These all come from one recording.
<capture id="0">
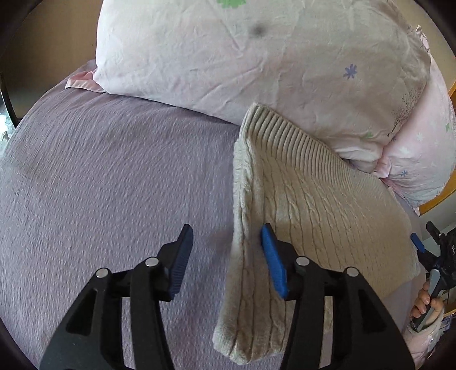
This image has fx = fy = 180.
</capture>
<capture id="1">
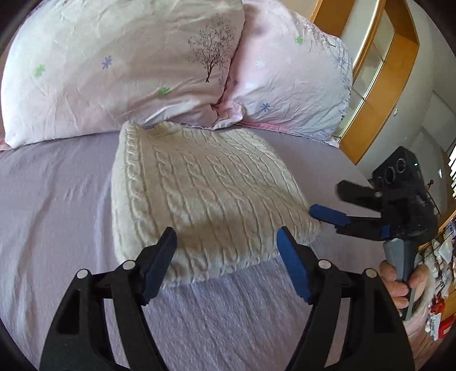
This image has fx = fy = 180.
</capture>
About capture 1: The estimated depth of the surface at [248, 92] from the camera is 35.0 centimeters.
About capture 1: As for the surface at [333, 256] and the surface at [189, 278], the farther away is the surface at [333, 256].
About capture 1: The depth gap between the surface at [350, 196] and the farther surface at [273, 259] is 5.1 centimeters.
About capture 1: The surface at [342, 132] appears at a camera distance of 151.1 centimeters.
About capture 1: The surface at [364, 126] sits 127.0 centimeters from the camera.
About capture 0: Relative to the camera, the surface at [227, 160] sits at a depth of 18.1 centimeters.
